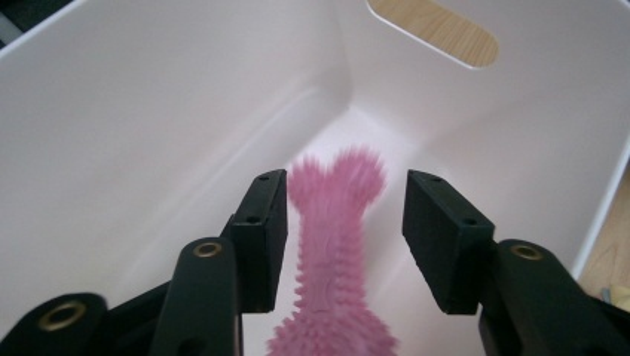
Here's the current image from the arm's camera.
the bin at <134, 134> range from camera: 7 in
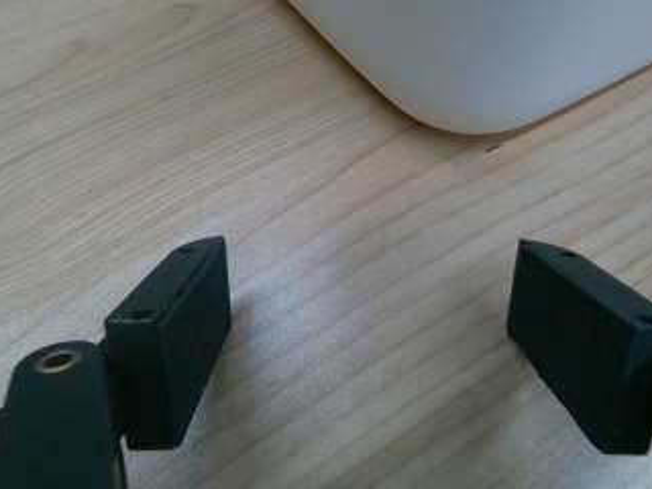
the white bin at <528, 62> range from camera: 4 in
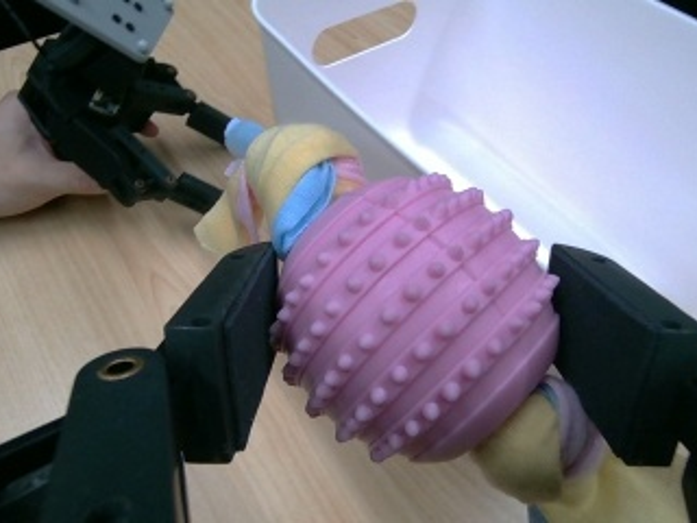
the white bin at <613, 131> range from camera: 11 in
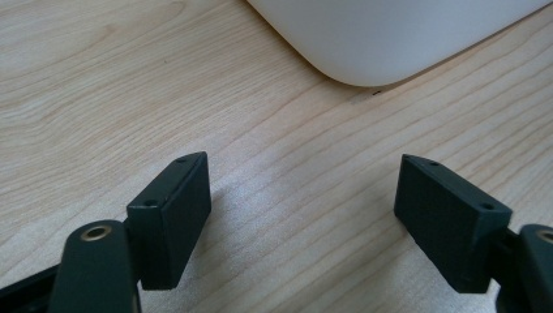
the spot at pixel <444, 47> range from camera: 5 in
